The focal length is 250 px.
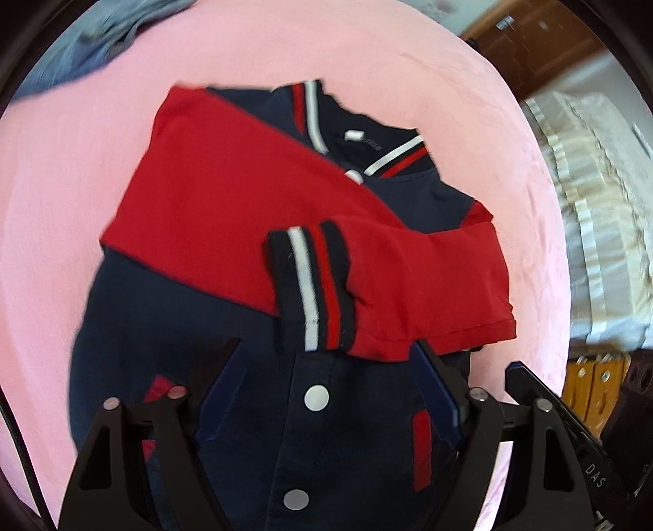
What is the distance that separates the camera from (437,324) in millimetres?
171

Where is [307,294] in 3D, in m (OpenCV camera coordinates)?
(-0.010, 0.010, 0.147)

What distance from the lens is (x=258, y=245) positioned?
0.147 m

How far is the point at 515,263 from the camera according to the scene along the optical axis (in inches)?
11.37

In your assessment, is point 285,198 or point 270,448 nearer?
point 270,448

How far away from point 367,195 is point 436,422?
15.9 centimetres

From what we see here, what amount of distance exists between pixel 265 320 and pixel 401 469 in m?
0.153

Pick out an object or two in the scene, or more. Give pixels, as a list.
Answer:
- cream bedcover (604, 204)

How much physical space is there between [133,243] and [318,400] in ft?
0.487

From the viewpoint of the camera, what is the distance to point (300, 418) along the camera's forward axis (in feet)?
0.443

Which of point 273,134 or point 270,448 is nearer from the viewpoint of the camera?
point 270,448

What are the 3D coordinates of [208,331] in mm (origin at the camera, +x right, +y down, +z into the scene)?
(-66, 31, 130)

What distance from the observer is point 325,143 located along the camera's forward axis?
0.185 metres

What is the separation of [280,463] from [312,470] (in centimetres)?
2.3

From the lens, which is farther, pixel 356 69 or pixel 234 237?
pixel 356 69

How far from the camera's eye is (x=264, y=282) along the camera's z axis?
145 millimetres

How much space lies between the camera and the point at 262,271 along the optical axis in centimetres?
14.5

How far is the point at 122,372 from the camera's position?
103 mm
